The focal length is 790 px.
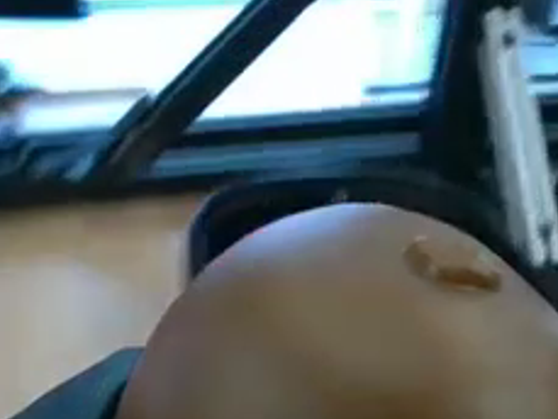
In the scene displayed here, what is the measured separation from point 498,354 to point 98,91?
57.5cm

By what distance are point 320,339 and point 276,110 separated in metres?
0.482

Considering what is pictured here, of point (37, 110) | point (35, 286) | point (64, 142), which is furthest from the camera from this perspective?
point (37, 110)

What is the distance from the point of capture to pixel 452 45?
0.497 metres

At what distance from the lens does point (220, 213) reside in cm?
40.1

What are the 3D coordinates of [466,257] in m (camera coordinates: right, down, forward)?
(0.020, 0.005, 0.084)

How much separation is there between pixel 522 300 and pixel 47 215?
16.33 inches

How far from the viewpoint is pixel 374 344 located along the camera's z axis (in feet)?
0.246

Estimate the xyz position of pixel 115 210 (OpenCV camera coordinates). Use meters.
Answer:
(-0.099, 0.001, 0.477)

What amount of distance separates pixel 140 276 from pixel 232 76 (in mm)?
126

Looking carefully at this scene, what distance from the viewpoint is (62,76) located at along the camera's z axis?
0.635 meters

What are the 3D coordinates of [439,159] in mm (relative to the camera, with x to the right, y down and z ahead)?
(108, -33, 536)

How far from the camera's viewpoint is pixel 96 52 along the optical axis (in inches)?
27.13

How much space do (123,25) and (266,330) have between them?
0.708 metres

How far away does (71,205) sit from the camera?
0.472 m

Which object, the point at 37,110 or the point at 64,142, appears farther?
the point at 37,110

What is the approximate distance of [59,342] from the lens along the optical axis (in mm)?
377

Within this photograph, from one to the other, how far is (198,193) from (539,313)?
41.7 cm

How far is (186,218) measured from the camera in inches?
18.70

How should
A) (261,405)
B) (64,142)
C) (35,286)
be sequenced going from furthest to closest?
1. (64,142)
2. (35,286)
3. (261,405)

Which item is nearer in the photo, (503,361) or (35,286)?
(503,361)

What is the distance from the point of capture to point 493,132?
486mm

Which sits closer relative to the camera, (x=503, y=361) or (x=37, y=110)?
(x=503, y=361)
